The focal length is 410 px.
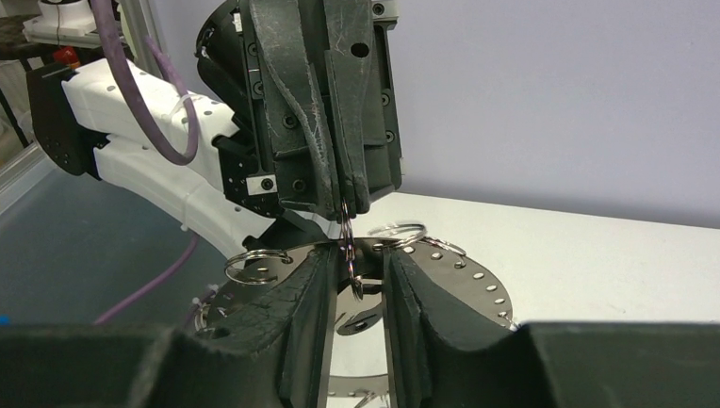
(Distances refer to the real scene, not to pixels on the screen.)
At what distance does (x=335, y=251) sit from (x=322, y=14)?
0.109 meters

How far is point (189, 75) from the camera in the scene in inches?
26.42

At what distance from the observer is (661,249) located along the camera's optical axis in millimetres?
621

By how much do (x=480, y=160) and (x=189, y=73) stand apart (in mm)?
491

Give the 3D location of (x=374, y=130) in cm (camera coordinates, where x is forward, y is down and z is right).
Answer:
(18.1, -3.2, 0.7)

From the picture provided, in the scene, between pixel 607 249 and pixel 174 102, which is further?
pixel 607 249

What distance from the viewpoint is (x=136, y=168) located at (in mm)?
407

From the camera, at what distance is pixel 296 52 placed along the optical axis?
0.170 meters

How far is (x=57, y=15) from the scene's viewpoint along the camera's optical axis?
1.094 m

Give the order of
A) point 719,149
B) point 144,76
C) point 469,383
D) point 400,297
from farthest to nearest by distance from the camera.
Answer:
point 719,149 → point 144,76 → point 400,297 → point 469,383

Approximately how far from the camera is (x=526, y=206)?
70.1 cm

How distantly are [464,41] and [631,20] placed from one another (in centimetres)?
20.1

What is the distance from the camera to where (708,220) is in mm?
668

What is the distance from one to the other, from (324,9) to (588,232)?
61.3 centimetres

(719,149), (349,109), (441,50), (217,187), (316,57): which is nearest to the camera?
(349,109)

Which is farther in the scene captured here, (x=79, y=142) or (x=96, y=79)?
(x=79, y=142)

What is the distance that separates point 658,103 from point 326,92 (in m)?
0.583

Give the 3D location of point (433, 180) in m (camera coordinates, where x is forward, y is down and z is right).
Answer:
(0.693, -0.040, 0.124)

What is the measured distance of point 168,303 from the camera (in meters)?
0.512

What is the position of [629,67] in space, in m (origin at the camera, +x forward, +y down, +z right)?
(0.527, -0.180, 0.354)

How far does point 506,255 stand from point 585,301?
0.118 meters

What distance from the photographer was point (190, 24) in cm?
61.8

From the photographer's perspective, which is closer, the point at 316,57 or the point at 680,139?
the point at 316,57
